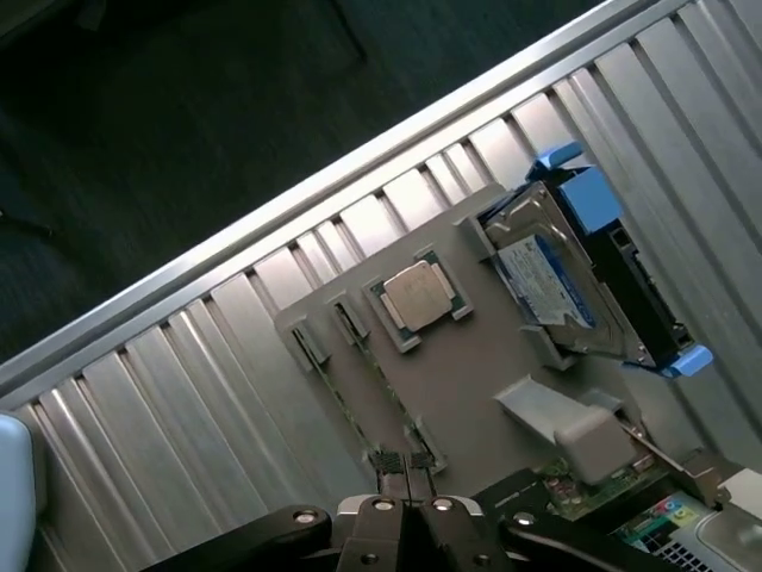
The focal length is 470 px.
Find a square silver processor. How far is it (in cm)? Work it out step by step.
Pixel: (419, 294)
Edge pixels: (390, 313), (446, 279)
Span in the image = √((446 − 390)² + (313 − 279)²) = 66 px
Real span ≈ 4.8 cm
Distance = focal length × real span / span in the image = 470 × 4.8 / 66 = 34.2 cm
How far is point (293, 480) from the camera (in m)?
0.36
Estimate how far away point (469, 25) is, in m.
1.24
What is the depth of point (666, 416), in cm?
36.6
